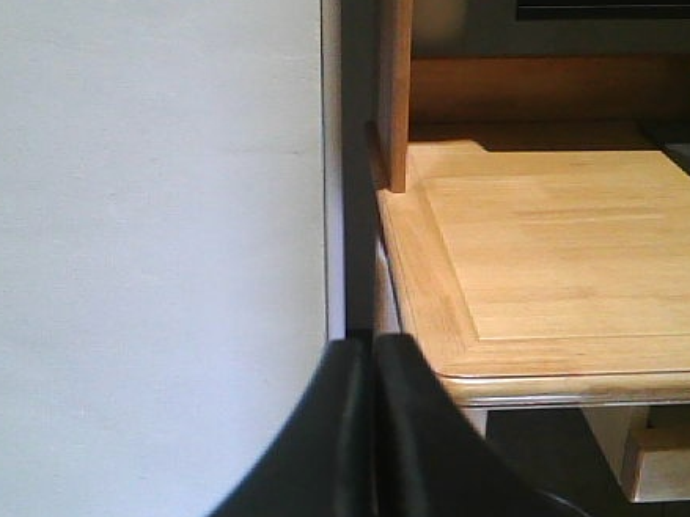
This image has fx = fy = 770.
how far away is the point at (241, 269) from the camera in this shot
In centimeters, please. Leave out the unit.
80.4
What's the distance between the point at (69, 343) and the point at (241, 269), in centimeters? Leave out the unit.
19.9
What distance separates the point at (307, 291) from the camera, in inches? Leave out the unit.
31.3
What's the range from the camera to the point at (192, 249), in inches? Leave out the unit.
31.4
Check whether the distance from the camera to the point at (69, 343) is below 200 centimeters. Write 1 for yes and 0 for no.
1
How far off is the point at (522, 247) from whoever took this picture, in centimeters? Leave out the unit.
64.9
